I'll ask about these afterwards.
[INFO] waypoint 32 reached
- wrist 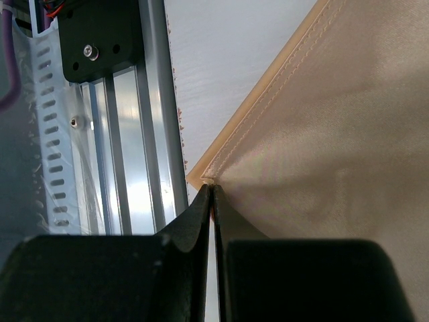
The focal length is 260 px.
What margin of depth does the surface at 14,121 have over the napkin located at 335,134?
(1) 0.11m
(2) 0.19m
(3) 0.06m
1
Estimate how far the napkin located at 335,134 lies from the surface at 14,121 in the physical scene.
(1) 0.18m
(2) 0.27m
2
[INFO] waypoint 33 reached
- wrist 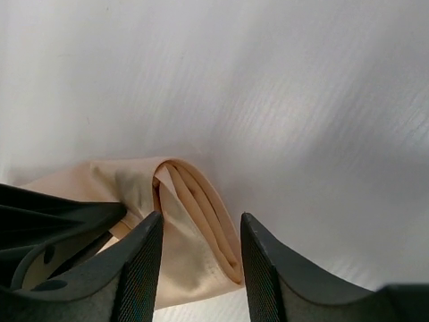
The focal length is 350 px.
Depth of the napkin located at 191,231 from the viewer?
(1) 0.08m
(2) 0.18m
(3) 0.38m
2
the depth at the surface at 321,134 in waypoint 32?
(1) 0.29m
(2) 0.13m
2
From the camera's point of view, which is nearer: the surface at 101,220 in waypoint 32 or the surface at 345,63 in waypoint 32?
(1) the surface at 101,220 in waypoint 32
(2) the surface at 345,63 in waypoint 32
2
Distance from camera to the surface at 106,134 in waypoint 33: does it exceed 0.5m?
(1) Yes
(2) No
2
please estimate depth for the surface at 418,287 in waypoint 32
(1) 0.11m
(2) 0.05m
1
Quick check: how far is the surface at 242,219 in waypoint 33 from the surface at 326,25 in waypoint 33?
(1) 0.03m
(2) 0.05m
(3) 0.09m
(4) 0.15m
3
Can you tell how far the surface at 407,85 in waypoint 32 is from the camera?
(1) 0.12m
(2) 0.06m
1
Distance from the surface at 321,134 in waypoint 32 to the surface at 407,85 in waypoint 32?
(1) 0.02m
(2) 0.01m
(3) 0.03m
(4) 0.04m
4
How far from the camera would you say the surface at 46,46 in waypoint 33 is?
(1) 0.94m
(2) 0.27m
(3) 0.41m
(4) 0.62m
2
